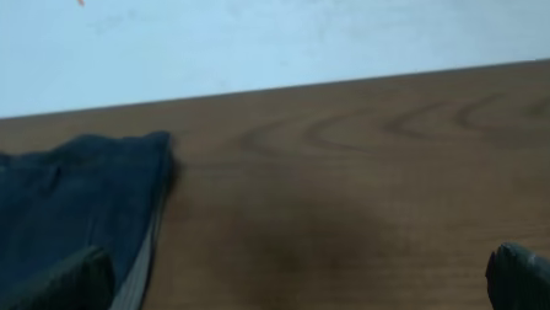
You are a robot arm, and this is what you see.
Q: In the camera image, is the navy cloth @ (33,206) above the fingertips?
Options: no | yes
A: yes
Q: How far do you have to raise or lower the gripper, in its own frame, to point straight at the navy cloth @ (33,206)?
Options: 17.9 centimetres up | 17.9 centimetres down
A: 17.9 centimetres down
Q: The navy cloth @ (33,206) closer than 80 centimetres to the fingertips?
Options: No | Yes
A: Yes
